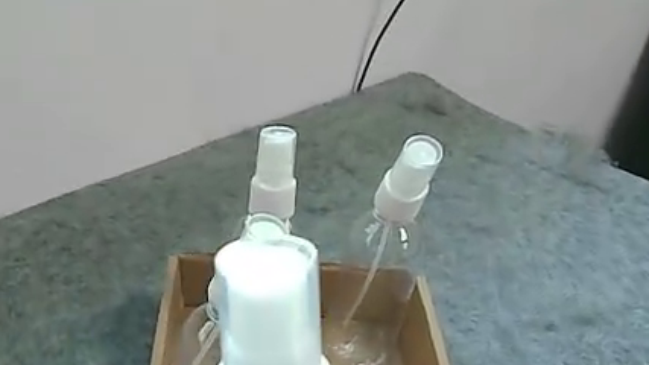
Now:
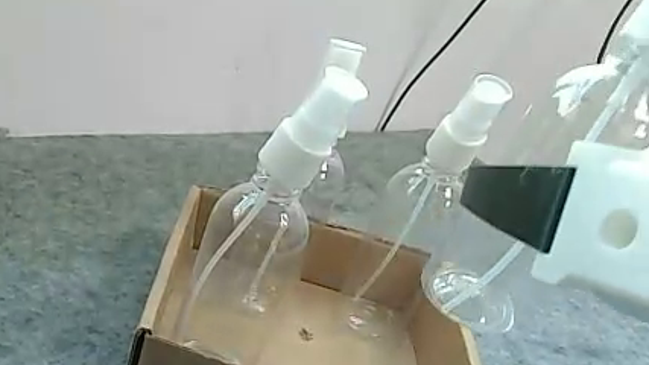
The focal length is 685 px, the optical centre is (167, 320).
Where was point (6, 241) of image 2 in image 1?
[14, 347]
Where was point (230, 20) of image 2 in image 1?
[179, 49]
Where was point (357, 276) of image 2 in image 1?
[343, 301]
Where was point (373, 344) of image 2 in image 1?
out of view
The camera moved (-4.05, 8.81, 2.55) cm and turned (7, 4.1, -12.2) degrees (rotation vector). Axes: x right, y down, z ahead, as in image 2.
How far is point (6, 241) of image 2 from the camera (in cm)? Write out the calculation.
In image 1: (14, 347)
Lens distortion: small
Without the rotation = (14, 347) rotated by (-7, -4.1, 12.2) degrees = (-51, 393)
Disparity in y = 393 - 241 = 152 px
Pixels from centre = 393 - 320 = 73 px
Depth = (focal length * move down - pixels from centre * move ahead) / disparity = (685 * 8.81 - 73 * 2.55) / 152 = (6034.85 - 186.15) / 152 = 5848.7 / 152 = 38.5 cm
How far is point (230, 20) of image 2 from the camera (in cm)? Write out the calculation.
In image 1: (179, 49)
Lens distortion: small
Without the rotation = (179, 49) rotated by (-7, -4.1, 12.2) degrees = (177, 145)
Disparity in y = 145 - 20 = 125 px
Pixels from centre = 145 - 320 = -175 px
Depth = (focal length * move down - pixels from centre * move ahead) / disparity = (685 * 8.81 - (-175) * 2.55) / 125 = (6034.85 - (-446.25)) / 125 = 6481.1 / 125 = 51.8 cm
